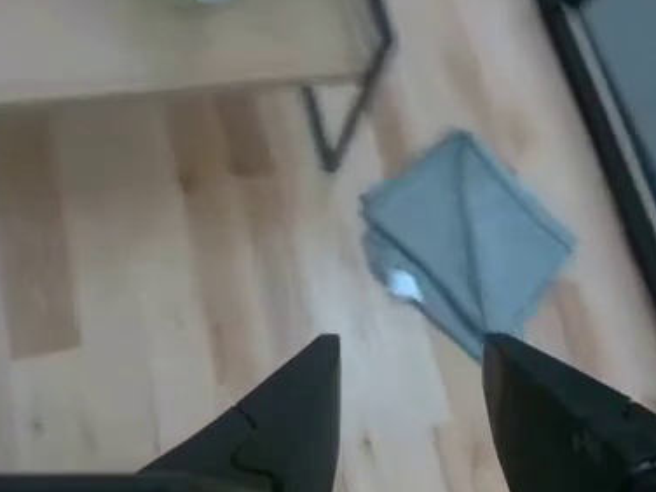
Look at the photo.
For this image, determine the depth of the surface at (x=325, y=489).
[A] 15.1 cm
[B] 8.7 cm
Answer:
B
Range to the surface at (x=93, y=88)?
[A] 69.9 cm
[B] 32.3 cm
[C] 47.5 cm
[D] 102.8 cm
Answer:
B
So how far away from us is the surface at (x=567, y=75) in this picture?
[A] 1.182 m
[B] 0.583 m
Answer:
B
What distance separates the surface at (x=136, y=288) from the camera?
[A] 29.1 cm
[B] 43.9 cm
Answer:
B
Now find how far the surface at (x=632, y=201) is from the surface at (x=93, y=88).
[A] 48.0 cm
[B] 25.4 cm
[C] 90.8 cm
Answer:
A
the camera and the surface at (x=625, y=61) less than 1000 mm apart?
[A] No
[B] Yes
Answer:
A
